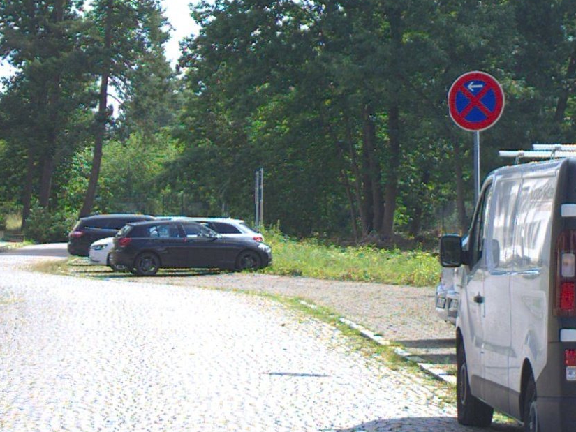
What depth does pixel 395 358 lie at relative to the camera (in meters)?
25.0

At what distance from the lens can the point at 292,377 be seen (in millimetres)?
20962

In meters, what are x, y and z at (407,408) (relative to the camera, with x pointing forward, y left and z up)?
(18.30, -0.91, -1.46)

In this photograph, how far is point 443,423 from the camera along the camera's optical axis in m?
17.0

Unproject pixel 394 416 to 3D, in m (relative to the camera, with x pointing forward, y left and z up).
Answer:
(17.54, -0.78, -1.46)

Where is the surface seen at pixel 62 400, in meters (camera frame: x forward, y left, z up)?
(18.15, 1.72, -1.40)

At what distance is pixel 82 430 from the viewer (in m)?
15.7

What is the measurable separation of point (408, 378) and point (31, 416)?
19.5ft

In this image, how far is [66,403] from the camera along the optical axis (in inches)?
710

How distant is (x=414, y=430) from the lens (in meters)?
16.4

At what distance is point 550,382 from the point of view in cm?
1464

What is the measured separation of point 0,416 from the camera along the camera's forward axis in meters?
16.8

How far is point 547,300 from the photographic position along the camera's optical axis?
1430cm
